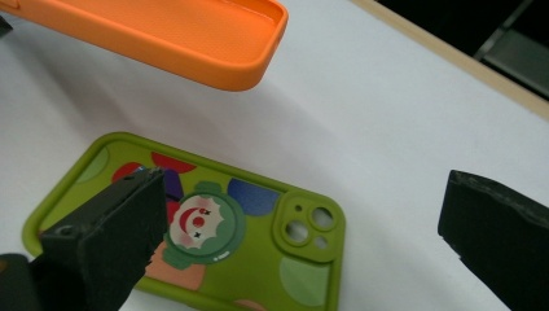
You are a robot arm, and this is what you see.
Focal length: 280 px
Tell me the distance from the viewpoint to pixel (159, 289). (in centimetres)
~12.5cm.
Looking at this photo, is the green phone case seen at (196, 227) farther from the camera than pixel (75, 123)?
No.
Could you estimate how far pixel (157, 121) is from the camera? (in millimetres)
~191mm.
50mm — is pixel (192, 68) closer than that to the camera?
No.
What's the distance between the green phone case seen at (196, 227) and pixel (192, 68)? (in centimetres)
~8.2cm.
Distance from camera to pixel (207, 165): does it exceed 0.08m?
Yes.
